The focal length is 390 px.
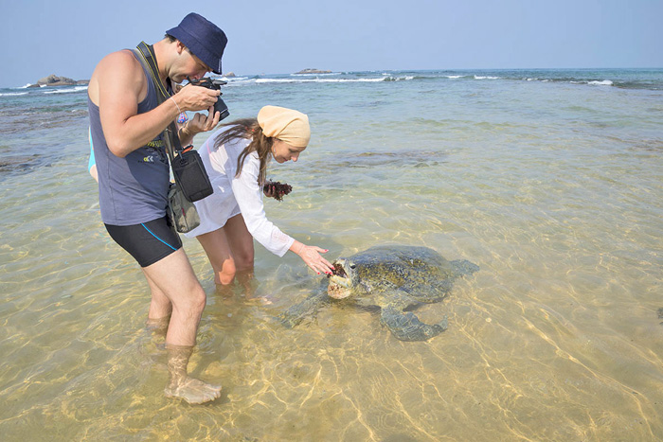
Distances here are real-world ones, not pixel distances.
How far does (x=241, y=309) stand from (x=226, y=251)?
0.57 metres

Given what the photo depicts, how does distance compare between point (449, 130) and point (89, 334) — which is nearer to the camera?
point (89, 334)

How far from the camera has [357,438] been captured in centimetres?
235

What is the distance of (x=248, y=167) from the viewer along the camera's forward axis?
9.39 ft

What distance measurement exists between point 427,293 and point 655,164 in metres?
6.66

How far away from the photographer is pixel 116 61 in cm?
204

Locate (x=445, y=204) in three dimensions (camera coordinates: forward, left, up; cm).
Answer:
(602, -175, 25)

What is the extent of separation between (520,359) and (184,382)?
2407 millimetres

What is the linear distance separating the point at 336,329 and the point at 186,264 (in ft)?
4.78

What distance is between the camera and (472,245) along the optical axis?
4738 mm

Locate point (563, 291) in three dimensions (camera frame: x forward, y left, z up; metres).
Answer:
(3.75, -2.21, -0.67)

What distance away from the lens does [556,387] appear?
8.69ft

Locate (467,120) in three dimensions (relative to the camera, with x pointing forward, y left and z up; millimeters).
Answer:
(12945, -4481, 3310)

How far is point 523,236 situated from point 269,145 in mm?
3543

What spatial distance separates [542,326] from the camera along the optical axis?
10.8 feet

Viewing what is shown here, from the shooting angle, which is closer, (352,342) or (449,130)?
(352,342)

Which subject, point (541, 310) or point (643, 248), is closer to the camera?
point (541, 310)

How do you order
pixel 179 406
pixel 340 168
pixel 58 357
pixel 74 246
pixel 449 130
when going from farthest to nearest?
1. pixel 449 130
2. pixel 340 168
3. pixel 74 246
4. pixel 58 357
5. pixel 179 406

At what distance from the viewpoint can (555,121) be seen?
1237cm

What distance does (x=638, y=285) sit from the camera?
3.75 metres

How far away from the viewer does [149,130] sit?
205 cm

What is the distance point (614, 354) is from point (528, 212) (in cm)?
292

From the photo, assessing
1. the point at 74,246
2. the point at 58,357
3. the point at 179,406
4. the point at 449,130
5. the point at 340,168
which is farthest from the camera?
the point at 449,130
